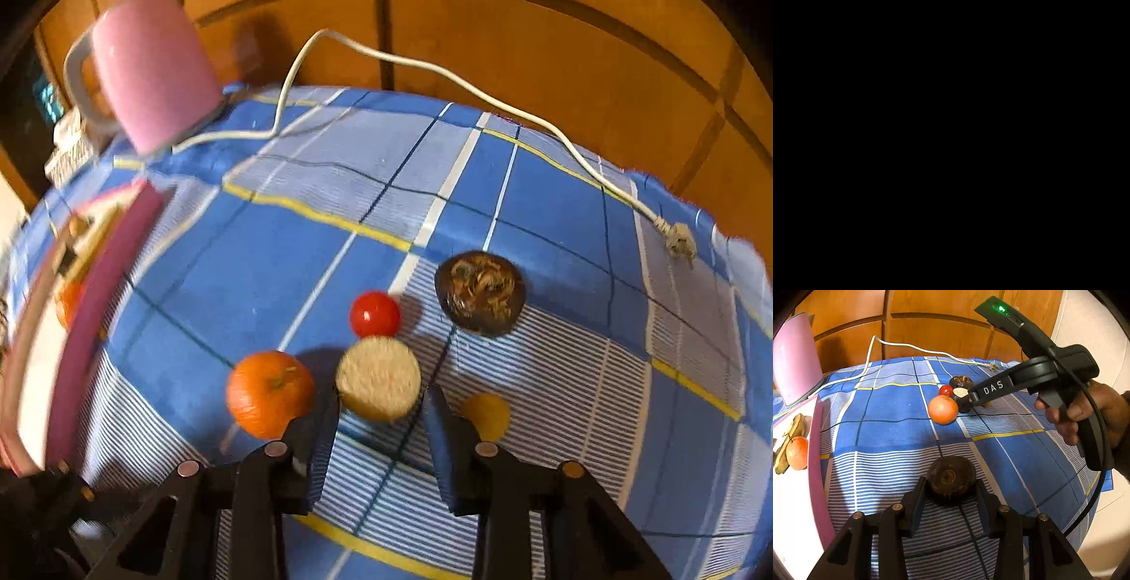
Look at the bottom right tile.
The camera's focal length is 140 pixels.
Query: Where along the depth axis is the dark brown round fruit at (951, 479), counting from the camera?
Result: about 11 cm
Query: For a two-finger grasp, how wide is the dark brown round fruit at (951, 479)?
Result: about 4 cm
